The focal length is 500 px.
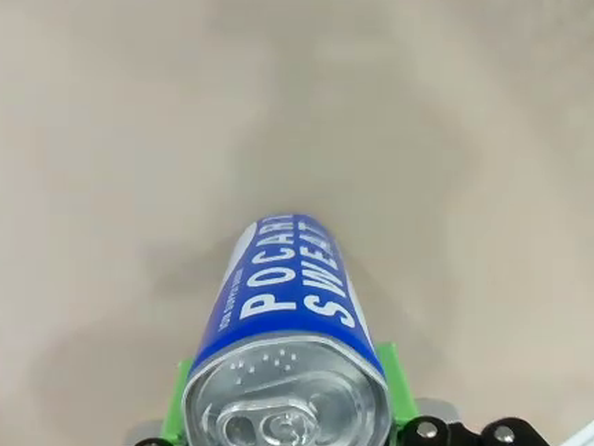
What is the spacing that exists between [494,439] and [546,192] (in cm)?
17.6

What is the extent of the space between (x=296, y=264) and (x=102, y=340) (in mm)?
148

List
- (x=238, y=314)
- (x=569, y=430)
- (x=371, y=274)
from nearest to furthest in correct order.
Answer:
(x=238, y=314) < (x=371, y=274) < (x=569, y=430)

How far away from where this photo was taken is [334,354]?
11.1cm

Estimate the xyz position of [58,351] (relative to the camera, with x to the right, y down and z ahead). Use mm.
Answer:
(-132, 71, 247)

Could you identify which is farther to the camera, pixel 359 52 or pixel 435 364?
pixel 435 364

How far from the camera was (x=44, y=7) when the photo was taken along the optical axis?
0.655 ft

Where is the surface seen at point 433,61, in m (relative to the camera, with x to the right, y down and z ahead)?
(0.064, -0.075, 0.217)

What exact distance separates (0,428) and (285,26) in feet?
0.954

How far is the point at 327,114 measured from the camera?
0.728 ft

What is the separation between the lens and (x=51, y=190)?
0.734 ft

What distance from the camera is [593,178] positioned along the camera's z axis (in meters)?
0.236

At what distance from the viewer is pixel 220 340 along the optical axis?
114mm

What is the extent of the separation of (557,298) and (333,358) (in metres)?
0.199

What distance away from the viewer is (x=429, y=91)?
22.1 centimetres

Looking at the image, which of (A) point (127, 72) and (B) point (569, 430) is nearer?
(A) point (127, 72)

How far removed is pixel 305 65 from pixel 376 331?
0.449ft

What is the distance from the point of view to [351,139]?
0.225m

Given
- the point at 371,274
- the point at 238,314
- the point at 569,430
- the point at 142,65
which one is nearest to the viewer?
the point at 238,314

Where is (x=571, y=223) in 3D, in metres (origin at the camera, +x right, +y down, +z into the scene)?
(0.149, -0.001, 0.242)

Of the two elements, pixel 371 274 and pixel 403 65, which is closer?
pixel 403 65

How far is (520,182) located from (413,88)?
74 millimetres

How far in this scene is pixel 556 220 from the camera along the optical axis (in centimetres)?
24.1
